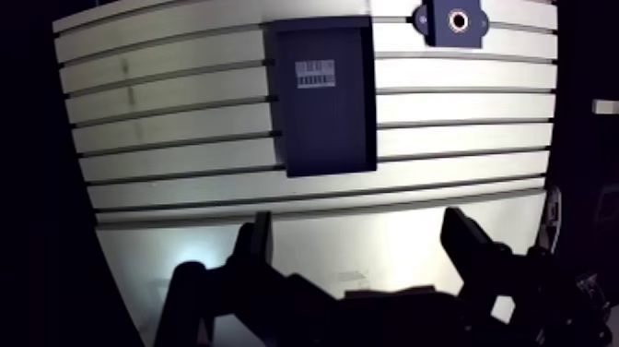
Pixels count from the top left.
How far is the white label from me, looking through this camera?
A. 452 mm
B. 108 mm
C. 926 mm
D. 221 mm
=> A
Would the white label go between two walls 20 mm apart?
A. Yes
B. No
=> B
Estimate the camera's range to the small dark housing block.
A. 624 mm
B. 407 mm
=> B
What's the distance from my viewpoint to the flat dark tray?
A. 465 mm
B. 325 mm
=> A
